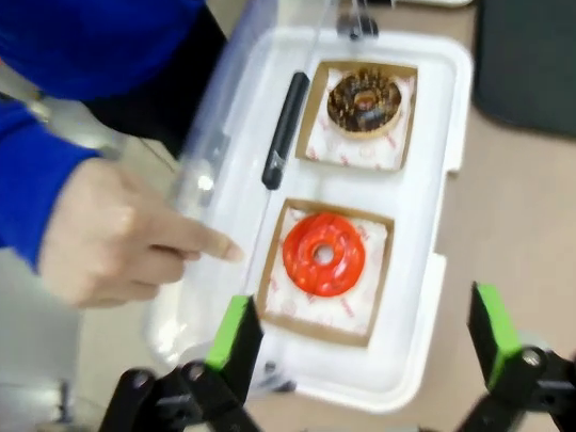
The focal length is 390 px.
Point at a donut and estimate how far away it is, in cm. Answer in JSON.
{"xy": [330, 277], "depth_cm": 40.1}
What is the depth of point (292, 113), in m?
0.276
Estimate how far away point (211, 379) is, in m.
0.088
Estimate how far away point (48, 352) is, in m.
1.462
